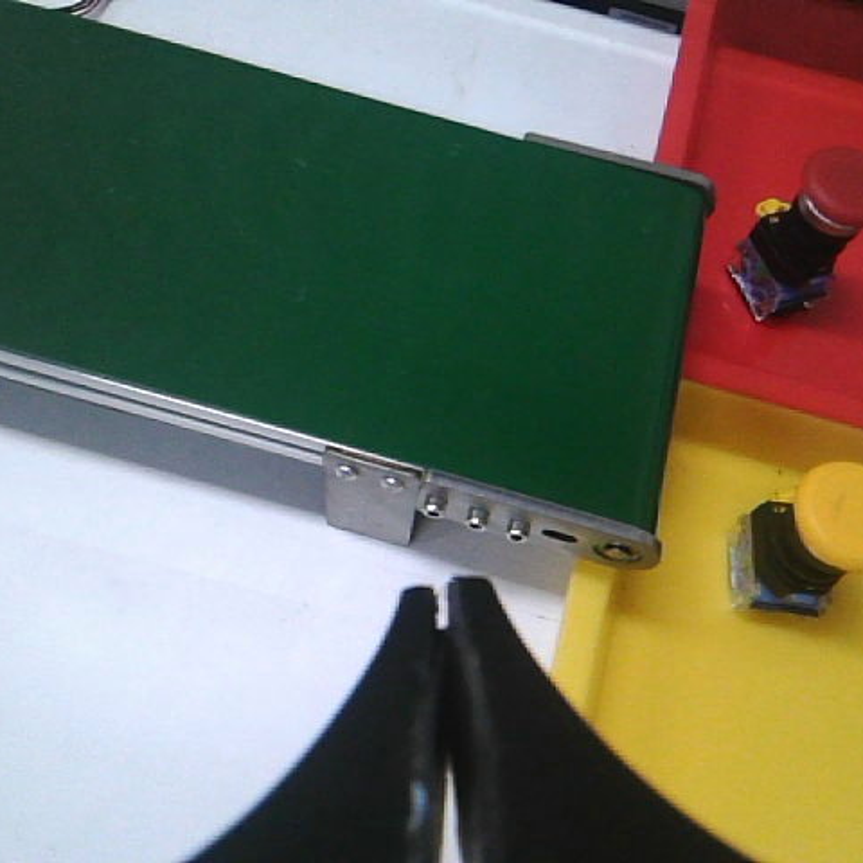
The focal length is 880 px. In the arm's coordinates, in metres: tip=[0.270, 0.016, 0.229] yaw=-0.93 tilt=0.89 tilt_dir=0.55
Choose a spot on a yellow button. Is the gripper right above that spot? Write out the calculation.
Yellow button: at (853, 522)
Going straight down, the gripper lands at: (388, 825)
Error right in the picture ≈ 0.143 m
Error up in the picture ≈ 0.081 m
Picture right, in the arm's axes = (cos(yaw), sin(yaw)) = (cos(-0.93), sin(-0.93)) = (0.598, -0.802)
Picture up, in the arm's axes = (-sin(yaw), cos(yaw)) = (0.802, 0.598)
Move = error right × picture right + error up × picture up = 0.143 × (0.598, -0.802) + 0.081 × (0.802, 0.598) = (0.150, -0.066) m
Goal = tip + move = (0.270, 0.016) + (0.150, -0.066) = (0.420, -0.050) m
Length of the move = √(0.150² + (-0.066)²) = 0.164 m
Lined up (within 0.02 m)? 0.164 ≥ 0.02, so no
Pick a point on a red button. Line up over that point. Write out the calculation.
Red button: at (849, 187)
Going straight down, the gripper lands at: (388, 825)
Error right in the picture ≈ 0.169 m
Error up in the picture ≈ 0.215 m
Picture right, in the arm's axes = (cos(yaw), sin(yaw)) = (cos(-0.93), sin(-0.93)) = (0.598, -0.802)
Picture up, in the arm's axes = (-sin(yaw), cos(yaw)) = (0.802, 0.598)
Move = error right × picture right + error up × picture up = 0.169 × (0.598, -0.802) + 0.215 × (0.802, 0.598) = (0.273, -0.007) m
Goal = tip + move = (0.270, 0.016) + (0.273, -0.007) = (0.543, 0.009) m
Length of the move = √(0.273² + (-0.007)²) = 0.273 m
Lined up already (within 0.02 m)? 0.273 ≥ 0.02, so no
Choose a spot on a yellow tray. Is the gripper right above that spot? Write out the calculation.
Yellow tray: at (833, 738)
Going straight down, the gripper lands at: (388, 825)
Error right in the picture ≈ 0.161 m
Error up in the picture ≈ 0.028 m
Picture right, in the arm's axes = (cos(yaw), sin(yaw)) = (cos(-0.93), sin(-0.93)) = (0.598, -0.802)
Picture up, in the arm's axes = (-sin(yaw), cos(yaw)) = (0.802, 0.598)
Move = error right × picture right + error up × picture up = 0.161 × (0.598, -0.802) + 0.028 × (0.802, 0.598) = (0.119, -0.112) m
Goal = tip + move = (0.270, 0.016) + (0.119, -0.112) = (0.389, -0.096) m
Length of the move = √(0.119² + (-0.112)²) = 0.163 m
Lined up (within 0.02 m)? 0.163 ≥ 0.02, so no
